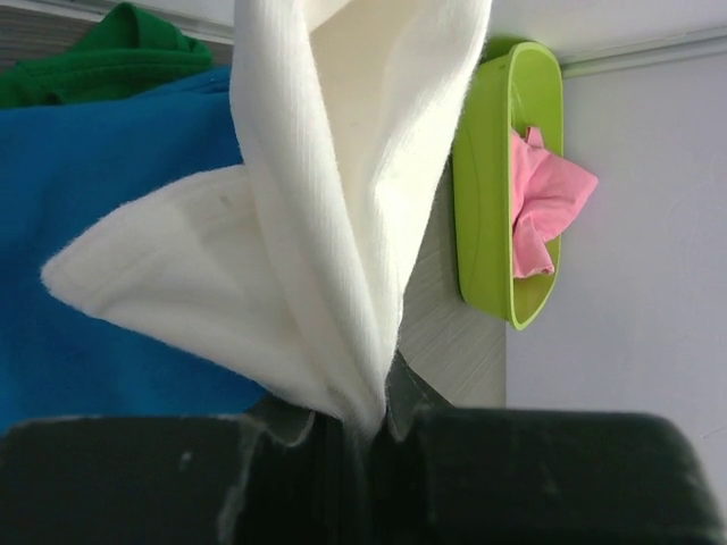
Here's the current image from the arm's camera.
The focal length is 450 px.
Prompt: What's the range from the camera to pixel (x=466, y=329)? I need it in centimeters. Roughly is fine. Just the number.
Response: 64

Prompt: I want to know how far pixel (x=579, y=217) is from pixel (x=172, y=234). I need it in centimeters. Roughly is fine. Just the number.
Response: 75

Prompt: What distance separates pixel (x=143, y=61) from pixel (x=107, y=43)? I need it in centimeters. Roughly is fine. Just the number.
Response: 2

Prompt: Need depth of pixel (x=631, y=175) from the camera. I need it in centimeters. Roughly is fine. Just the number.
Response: 67

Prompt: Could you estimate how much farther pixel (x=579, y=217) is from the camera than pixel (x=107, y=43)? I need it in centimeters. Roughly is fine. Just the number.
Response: 51

